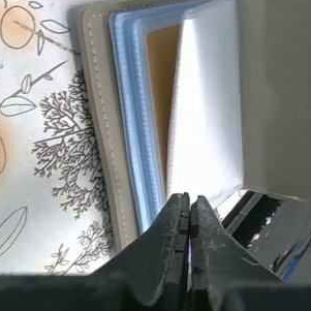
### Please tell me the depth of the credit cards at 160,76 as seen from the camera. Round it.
0.17 m

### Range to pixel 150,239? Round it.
0.10 m

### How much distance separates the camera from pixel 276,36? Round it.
0.18 m

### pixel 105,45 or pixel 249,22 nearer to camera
pixel 105,45

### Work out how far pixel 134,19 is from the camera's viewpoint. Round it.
0.15 m

